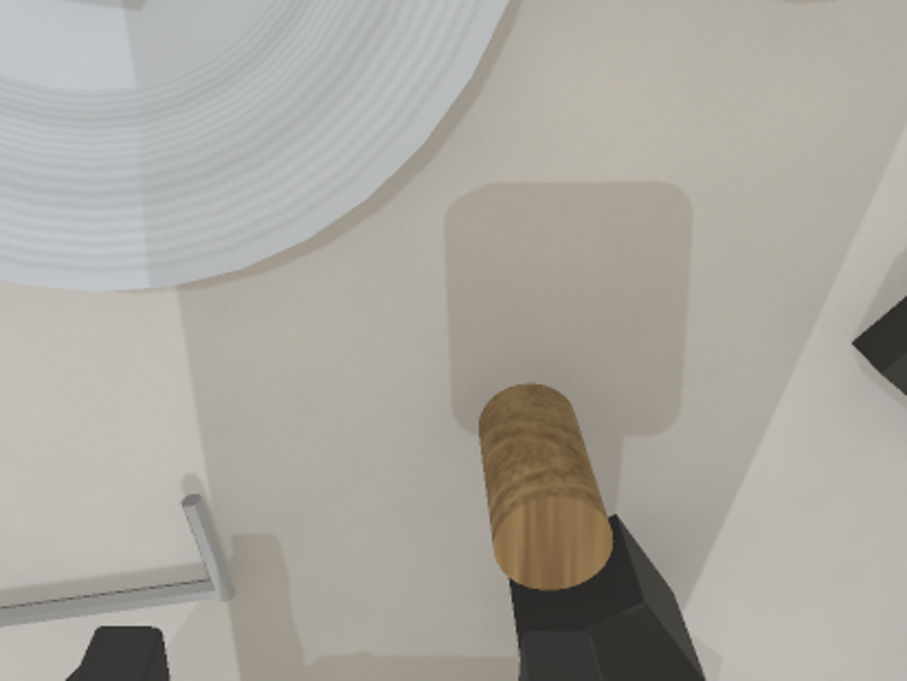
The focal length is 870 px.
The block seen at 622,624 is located 7cm from the end effector's fingertips.
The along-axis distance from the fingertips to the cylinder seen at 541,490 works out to 3cm.
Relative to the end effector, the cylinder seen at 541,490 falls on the right.
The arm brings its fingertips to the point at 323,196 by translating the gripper 1cm left, 6cm up and 5cm forward.
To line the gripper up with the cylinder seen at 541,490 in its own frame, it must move 1cm up.
